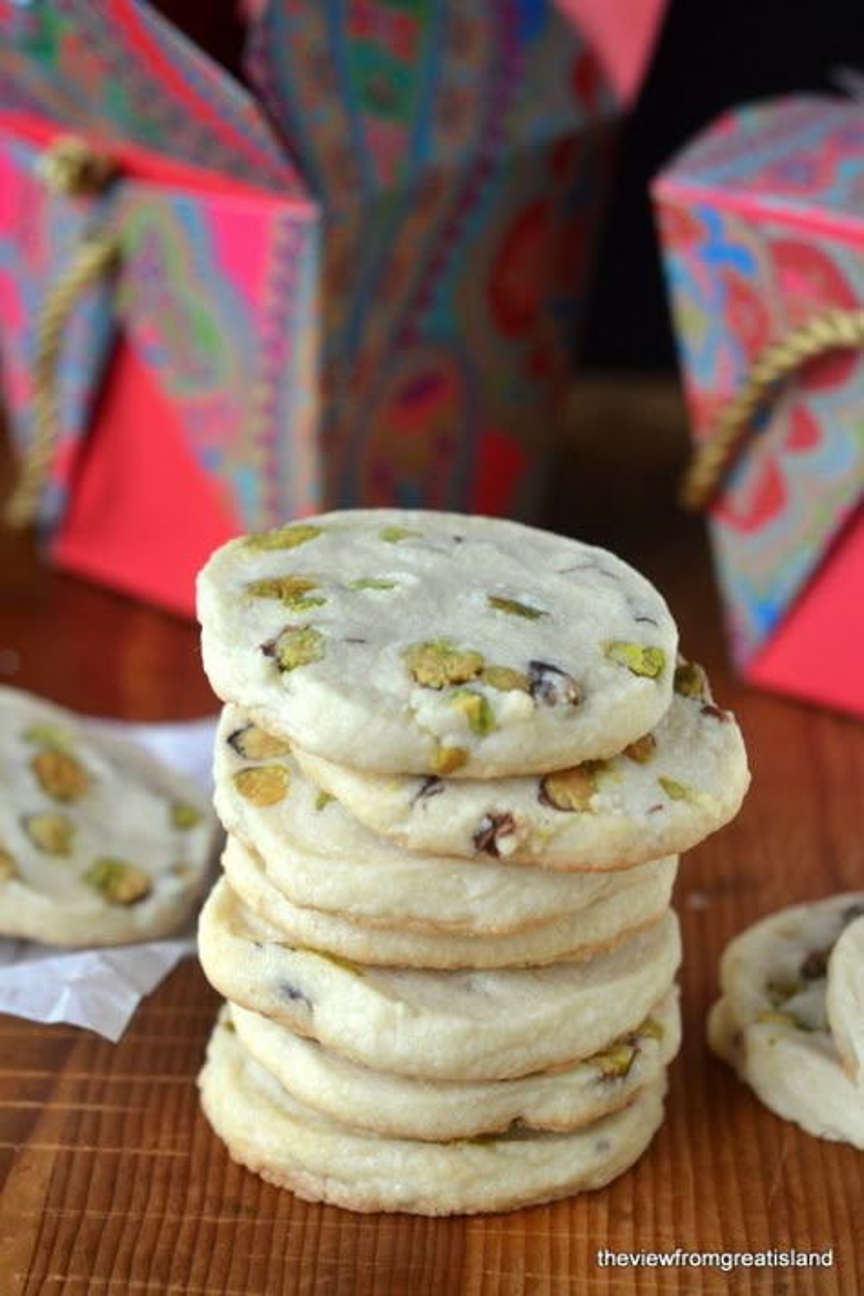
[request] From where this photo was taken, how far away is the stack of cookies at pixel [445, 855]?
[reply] 0.355 m
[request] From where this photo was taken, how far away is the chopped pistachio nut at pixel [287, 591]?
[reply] 0.370 m
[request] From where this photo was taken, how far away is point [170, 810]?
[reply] 0.455 m
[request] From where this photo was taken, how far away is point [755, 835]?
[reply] 0.471 m
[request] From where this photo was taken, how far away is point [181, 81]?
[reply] 0.469 m
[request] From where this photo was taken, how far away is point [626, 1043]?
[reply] 0.383 m
